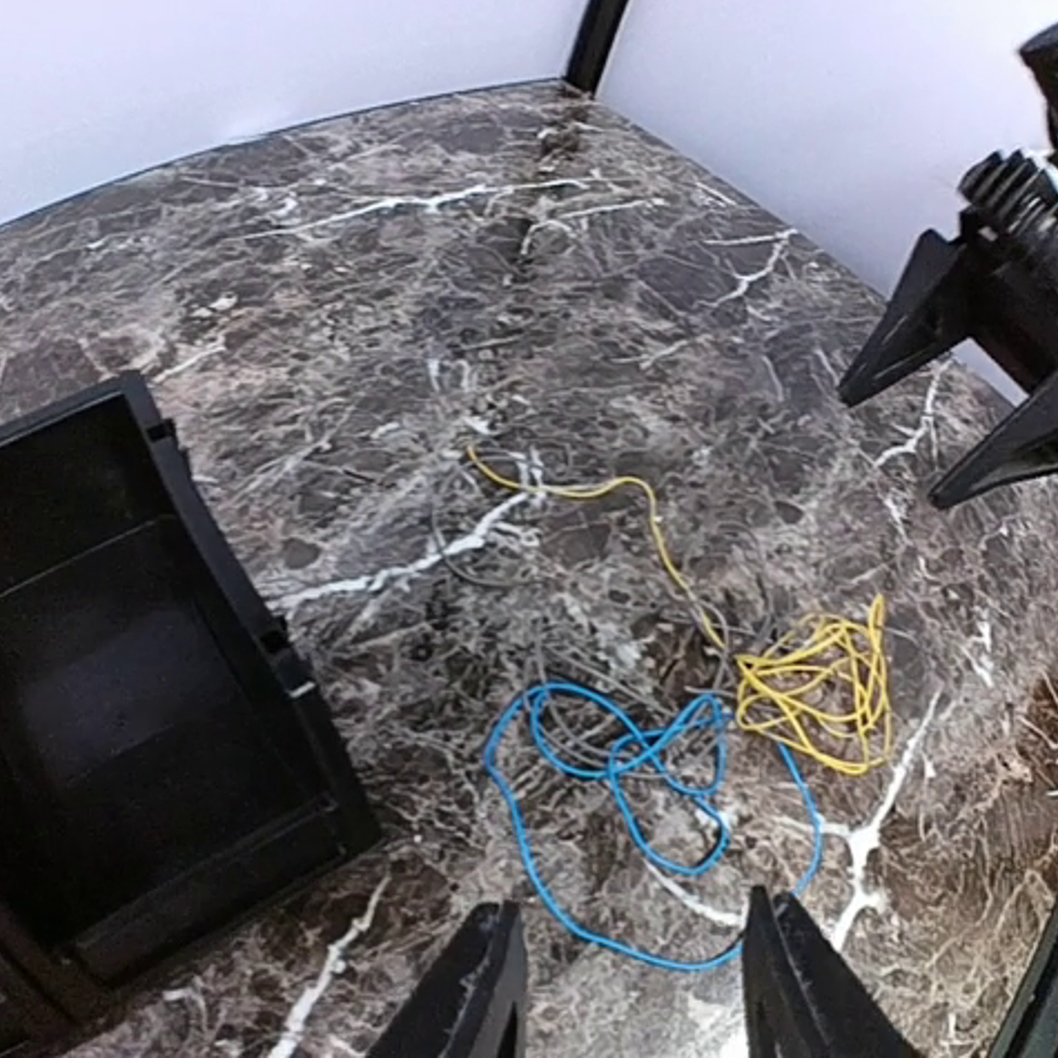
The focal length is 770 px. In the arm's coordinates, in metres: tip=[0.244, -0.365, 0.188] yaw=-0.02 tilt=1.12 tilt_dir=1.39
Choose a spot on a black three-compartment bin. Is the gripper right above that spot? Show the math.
Black three-compartment bin: pixel (139, 778)
Where the gripper would land: (471, 996)
Error right in the picture ≈ -0.127 m
Error up in the picture ≈ 0.056 m
Picture right, in the arm's axes = (cos(yaw), sin(yaw)) = (cos(-0.02), sin(-0.02)) = (1.000, -0.020)
Picture up, in the arm's axes = (-sin(yaw), cos(yaw)) = (0.020, 1.000)
Move = error right * picture right + error up * picture up = -0.127 * (1.000, -0.020) + 0.056 * (0.020, 1.000) = (-0.126, 0.059) m
Goal = tip + move = (0.244, -0.365) + (-0.126, 0.059) = (0.118, -0.306) m
Distance to move = sqrt((-0.126)^2 + 0.059^2) = 0.139 m
Lined up (within 0.02 m)? 0.139 >= 0.02, so no
